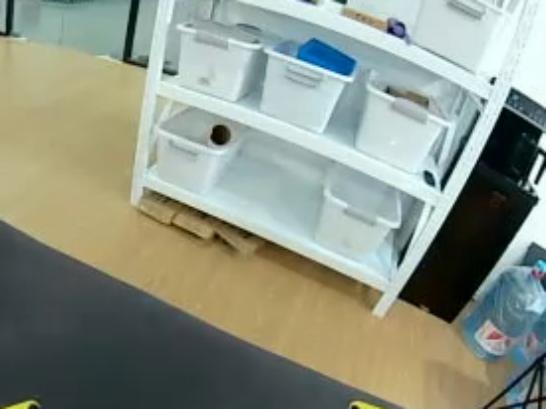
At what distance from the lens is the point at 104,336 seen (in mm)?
351

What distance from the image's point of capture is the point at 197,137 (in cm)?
157.5

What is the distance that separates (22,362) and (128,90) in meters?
2.706

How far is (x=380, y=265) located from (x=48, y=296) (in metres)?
1.410

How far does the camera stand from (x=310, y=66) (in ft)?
4.199

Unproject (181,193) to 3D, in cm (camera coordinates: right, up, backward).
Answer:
(-35.7, 4.6, -163.1)

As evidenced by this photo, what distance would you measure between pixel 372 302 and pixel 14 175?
1651 mm

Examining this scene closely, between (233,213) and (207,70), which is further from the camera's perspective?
(233,213)

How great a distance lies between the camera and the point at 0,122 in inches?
77.31

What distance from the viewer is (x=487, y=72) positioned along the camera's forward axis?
1169mm

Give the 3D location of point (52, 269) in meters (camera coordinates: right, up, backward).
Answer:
(-0.231, -0.064, -0.396)

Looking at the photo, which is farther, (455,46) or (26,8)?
(26,8)

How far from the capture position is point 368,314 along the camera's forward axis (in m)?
1.580

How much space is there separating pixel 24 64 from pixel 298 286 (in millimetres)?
2702

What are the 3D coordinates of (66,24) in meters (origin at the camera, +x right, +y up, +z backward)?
(-1.724, 1.654, -3.140)

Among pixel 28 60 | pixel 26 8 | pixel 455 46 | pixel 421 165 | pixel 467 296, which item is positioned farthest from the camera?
pixel 26 8

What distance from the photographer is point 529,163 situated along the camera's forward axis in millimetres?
1419

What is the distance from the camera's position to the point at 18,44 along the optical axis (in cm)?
310.5

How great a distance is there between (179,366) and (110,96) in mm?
2581

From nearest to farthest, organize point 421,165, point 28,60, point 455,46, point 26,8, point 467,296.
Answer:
1. point 455,46
2. point 421,165
3. point 467,296
4. point 28,60
5. point 26,8

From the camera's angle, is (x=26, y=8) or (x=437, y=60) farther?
(x=26, y=8)

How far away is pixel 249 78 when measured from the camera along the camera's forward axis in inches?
56.02

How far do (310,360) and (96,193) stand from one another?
3.674 feet
